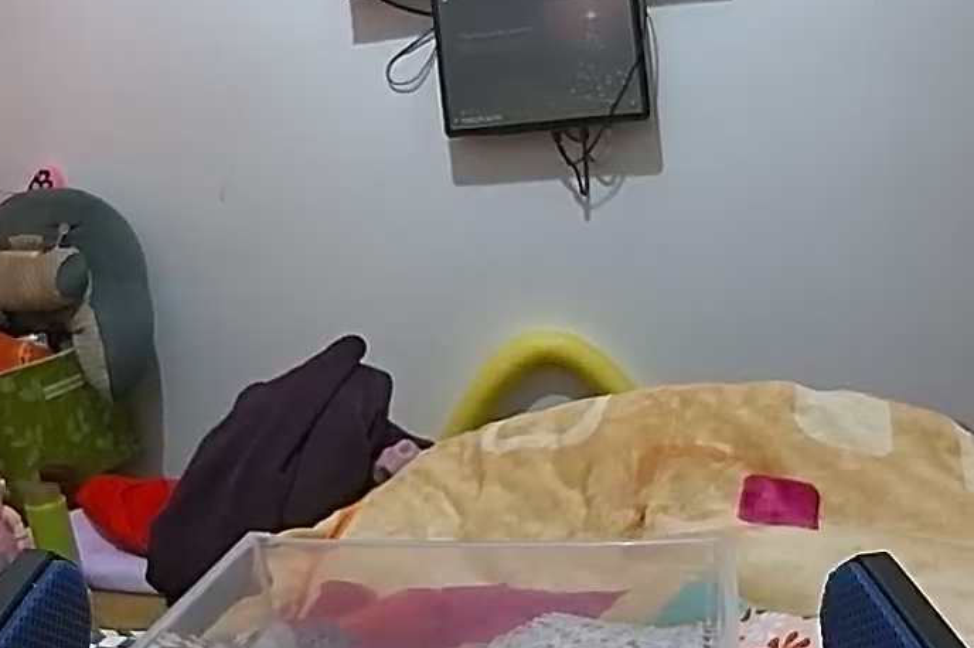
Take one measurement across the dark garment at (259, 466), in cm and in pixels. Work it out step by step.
True size ≈ 36.5 cm
Opposite edges: (152, 526), (391, 394)
Apparent size = sqrt((391 - 152)^2 + (526 - 394)^2) = 273 px
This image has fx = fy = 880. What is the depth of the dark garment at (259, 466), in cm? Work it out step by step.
Depth = focal length * true size / apparent size = 880 * 36.5 / 273 = 117.7 cm
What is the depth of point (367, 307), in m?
1.850
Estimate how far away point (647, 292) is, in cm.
169.2
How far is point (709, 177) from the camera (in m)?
1.616
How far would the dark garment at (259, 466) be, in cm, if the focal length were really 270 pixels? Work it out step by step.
Depth = focal length * true size / apparent size = 270 * 36.5 / 273 = 36.1 cm
